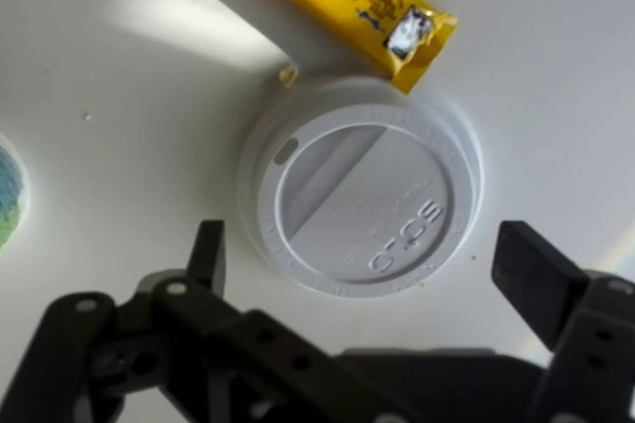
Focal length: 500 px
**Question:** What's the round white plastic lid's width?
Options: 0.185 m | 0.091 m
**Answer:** 0.091 m

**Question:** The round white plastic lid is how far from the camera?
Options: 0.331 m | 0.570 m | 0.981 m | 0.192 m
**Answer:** 0.192 m

